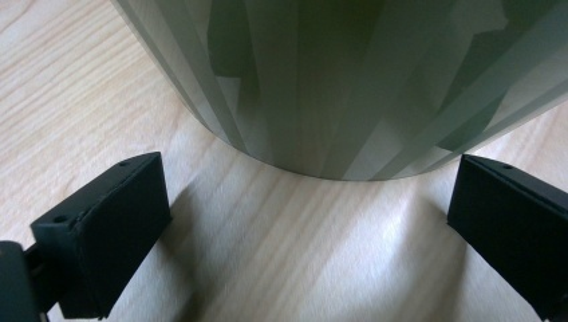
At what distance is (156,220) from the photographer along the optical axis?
3.07 inches

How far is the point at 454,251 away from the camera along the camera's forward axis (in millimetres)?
92

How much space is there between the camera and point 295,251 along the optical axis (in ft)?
0.30

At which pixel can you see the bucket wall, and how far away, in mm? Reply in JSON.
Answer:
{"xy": [348, 81], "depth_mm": 54}

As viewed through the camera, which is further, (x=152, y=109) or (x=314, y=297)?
(x=152, y=109)

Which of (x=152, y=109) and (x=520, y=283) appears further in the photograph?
(x=152, y=109)

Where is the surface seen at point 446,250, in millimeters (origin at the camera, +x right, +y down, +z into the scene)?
(52, 28, 92)

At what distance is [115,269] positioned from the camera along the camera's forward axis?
0.206 feet

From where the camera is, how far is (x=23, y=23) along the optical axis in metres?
0.13

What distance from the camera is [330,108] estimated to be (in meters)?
0.06

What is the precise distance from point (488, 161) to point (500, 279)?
40 mm

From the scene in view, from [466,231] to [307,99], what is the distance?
5.8 centimetres

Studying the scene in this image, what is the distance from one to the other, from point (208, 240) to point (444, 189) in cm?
8.1

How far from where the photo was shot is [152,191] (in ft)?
0.25

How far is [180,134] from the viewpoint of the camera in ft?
0.35

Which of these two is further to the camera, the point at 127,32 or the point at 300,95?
the point at 127,32

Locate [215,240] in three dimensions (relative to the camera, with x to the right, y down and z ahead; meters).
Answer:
(-0.022, 0.025, 0.093)
